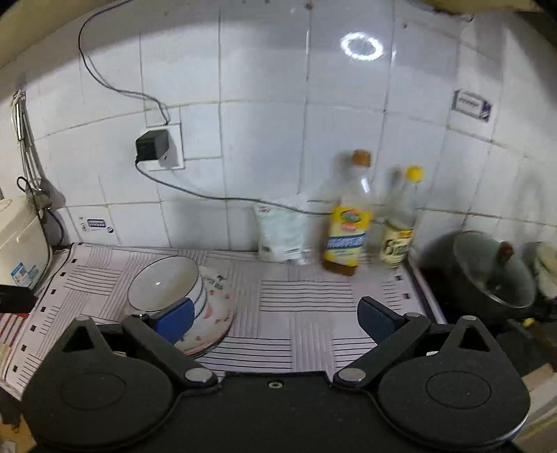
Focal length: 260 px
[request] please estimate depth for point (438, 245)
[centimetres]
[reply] It's 59.7 centimetres away.
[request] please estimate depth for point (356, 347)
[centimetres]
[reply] It's 40.5 centimetres away.
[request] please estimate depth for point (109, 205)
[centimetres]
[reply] It's 51.9 centimetres away.
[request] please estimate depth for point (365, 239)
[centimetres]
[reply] It's 58.5 centimetres away.
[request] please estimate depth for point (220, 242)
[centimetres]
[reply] It's 59.0 centimetres away.
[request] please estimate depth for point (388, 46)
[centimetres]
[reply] It's 32.3 centimetres away.
